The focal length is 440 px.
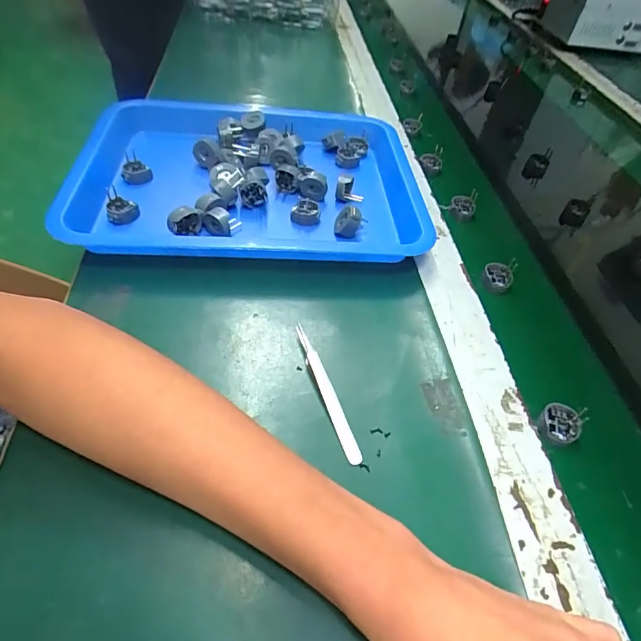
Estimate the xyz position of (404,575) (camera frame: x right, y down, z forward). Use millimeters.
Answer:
(38, 114, 197)

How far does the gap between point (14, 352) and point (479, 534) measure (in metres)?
0.272

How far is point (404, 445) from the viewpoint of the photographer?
287 millimetres

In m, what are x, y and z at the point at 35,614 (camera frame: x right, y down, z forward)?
(-0.138, 0.142, 0.213)

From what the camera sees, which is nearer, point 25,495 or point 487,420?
point 25,495

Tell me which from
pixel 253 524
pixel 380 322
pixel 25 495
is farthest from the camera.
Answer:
pixel 380 322

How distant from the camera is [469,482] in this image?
27.3 centimetres

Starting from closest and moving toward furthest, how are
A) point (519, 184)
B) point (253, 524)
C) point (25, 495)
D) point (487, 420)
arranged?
point (253, 524) < point (25, 495) < point (487, 420) < point (519, 184)

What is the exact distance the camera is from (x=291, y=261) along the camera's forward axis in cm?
39.8

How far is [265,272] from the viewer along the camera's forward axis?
0.389 metres

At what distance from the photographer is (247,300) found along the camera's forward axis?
36.6cm

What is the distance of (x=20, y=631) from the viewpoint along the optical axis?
0.207m

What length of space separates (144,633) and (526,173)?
24.93 inches

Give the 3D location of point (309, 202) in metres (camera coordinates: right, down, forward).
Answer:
(-0.011, -0.116, 0.434)

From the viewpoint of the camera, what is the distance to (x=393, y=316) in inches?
14.34

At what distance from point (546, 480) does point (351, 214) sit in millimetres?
264

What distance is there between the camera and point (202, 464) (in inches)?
8.52

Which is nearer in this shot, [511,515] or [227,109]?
[511,515]

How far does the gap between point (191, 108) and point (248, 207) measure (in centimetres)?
16.3

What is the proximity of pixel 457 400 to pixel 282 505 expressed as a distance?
6.09 inches

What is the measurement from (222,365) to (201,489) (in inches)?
4.41

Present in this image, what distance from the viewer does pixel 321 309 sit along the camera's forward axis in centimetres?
36.8

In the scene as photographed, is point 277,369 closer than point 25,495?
No
